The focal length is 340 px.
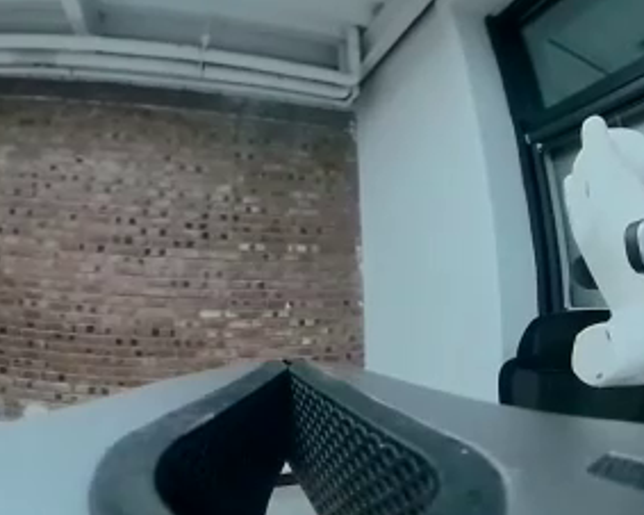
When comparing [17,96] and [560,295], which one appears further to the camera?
[17,96]

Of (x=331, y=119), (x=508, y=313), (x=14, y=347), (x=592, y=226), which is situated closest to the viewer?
(x=592, y=226)

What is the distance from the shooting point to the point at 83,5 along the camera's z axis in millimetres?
1247

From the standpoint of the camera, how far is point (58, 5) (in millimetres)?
1358

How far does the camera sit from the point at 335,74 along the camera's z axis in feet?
6.120

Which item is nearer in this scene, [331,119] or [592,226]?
[592,226]

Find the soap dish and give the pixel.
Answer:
(638,279)

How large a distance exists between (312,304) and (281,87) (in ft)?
4.494

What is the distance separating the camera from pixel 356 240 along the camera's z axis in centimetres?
231.5

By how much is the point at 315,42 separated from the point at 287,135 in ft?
2.256

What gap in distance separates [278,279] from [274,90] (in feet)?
3.899

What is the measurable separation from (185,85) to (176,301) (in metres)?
1.346

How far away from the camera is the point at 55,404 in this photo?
155.2cm

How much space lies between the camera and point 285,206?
214.2 centimetres

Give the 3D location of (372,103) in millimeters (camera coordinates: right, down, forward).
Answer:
(354, -1020, 2149)

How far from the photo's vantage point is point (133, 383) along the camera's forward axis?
1732 millimetres

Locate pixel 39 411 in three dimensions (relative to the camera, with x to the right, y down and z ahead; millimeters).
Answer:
(-1520, 928, 1512)

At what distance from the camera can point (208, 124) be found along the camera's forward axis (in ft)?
6.493
